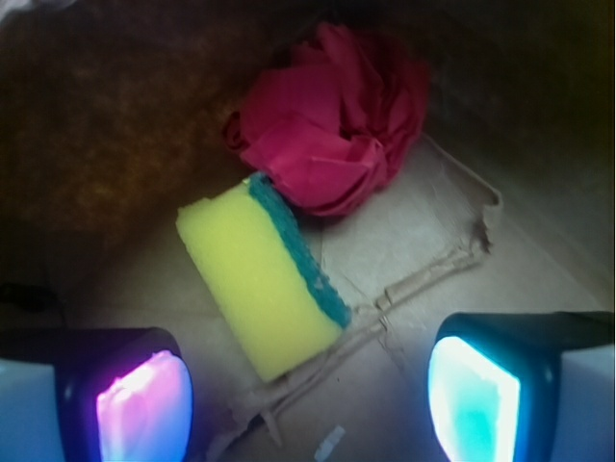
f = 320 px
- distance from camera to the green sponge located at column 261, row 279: 3.2 in.
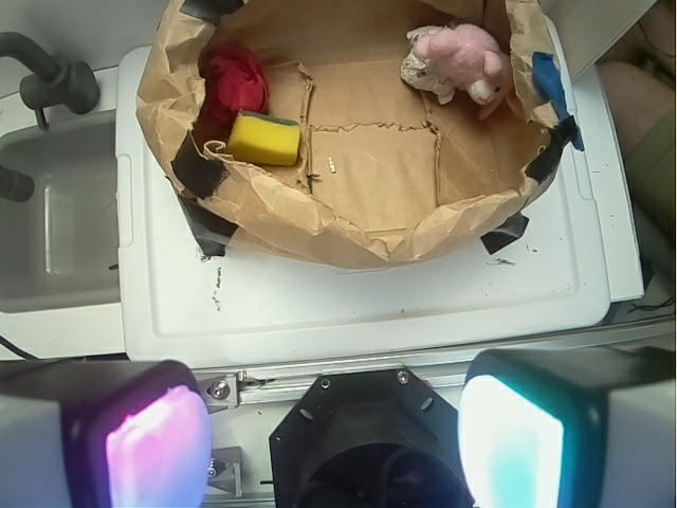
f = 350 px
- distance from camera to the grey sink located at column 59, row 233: 15.3 in.
